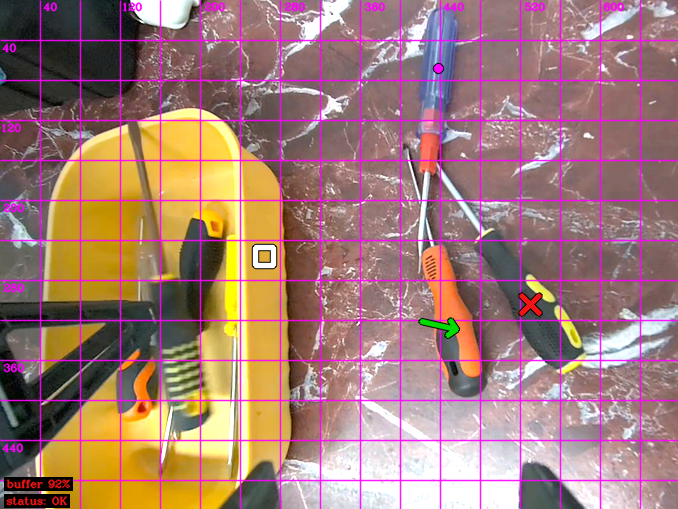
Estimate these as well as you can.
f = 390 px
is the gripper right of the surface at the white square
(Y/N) Y
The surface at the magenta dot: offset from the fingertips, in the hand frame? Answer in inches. 1.0 inches right, 3.1 inches up and 8.5 inches forward
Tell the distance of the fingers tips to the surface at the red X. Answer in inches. 5.6 inches
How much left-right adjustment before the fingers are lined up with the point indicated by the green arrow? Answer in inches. 1.3 inches right
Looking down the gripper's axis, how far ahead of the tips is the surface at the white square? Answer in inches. 6.4 inches
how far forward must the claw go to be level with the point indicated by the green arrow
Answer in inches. 4.8 inches
